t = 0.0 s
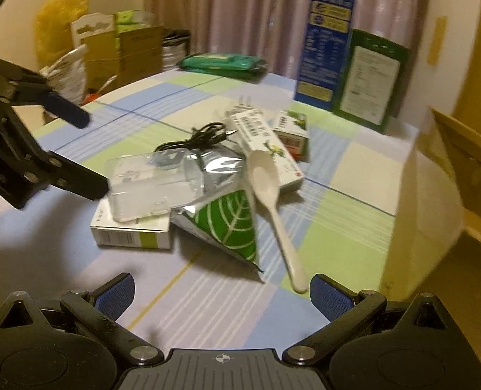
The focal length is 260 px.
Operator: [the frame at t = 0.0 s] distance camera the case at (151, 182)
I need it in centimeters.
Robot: 25.8 centimetres from the camera.
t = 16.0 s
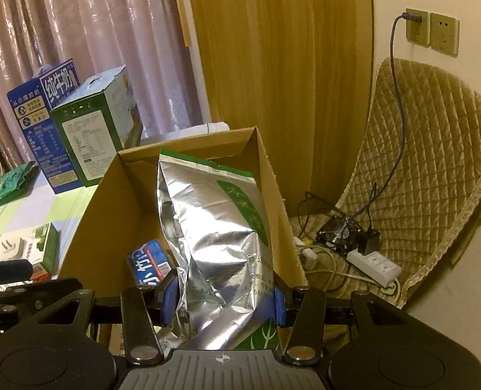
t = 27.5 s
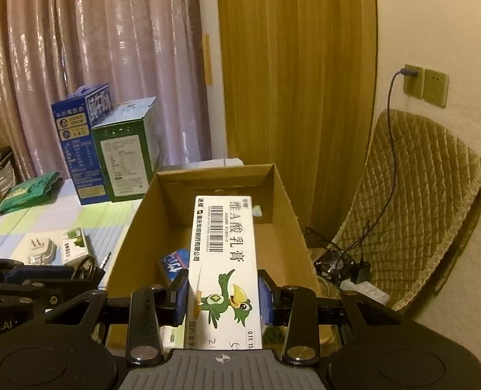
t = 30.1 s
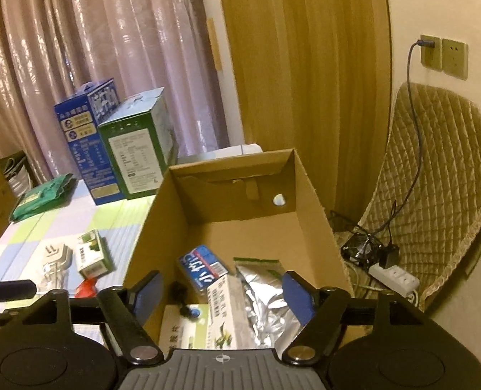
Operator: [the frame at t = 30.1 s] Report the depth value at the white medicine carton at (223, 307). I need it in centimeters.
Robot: Roughly 29.2 centimetres.
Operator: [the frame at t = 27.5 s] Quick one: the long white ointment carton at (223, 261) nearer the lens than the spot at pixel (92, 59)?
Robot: Yes
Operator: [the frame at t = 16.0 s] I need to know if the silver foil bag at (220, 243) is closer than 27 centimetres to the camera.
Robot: Yes
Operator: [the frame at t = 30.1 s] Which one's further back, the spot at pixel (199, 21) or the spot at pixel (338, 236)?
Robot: Looks like the spot at pixel (199, 21).
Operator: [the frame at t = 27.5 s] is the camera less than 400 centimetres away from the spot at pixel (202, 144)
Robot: Yes
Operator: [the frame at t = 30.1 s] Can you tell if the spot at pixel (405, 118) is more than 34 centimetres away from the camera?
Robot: Yes
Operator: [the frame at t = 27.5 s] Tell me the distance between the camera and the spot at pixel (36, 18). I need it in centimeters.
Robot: About 97.8 centimetres.
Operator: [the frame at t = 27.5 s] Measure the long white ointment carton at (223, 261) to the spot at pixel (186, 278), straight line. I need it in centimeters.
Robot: Approximately 2.1 centimetres.
